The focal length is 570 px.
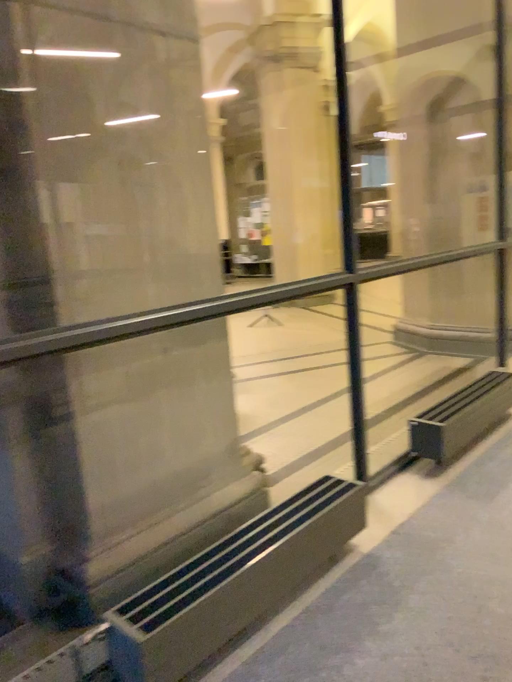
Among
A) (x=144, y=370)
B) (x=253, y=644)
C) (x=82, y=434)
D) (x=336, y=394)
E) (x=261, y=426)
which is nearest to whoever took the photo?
(x=253, y=644)

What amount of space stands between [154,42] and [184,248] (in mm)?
849

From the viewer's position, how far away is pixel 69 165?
2.09 m

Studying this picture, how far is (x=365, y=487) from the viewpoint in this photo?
297cm

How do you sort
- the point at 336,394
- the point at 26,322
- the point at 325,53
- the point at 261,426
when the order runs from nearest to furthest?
1. the point at 26,322
2. the point at 325,53
3. the point at 261,426
4. the point at 336,394

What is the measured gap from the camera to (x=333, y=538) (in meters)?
2.47

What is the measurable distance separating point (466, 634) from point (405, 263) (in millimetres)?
1903

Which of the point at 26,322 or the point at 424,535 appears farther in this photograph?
the point at 424,535

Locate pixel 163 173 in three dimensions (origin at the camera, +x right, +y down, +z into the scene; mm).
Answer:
(-394, -685, 2416)

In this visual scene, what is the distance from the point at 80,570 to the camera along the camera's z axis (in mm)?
2170

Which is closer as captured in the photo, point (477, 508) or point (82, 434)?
point (82, 434)

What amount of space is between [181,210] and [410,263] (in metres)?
1.40

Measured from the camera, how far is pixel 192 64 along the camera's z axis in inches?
97.8

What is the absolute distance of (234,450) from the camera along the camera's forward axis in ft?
9.76

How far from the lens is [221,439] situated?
280 cm

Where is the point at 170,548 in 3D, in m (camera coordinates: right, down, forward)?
(-0.36, 0.93, 2.44)

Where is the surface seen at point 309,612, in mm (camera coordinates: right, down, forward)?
(198, 1017, 2059)

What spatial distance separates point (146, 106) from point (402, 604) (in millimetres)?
2178

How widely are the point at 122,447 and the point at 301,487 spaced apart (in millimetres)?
1173

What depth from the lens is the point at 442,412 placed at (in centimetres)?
331

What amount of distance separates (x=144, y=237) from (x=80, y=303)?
41cm

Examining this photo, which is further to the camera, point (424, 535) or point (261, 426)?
point (261, 426)

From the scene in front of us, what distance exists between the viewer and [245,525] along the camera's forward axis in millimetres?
2199
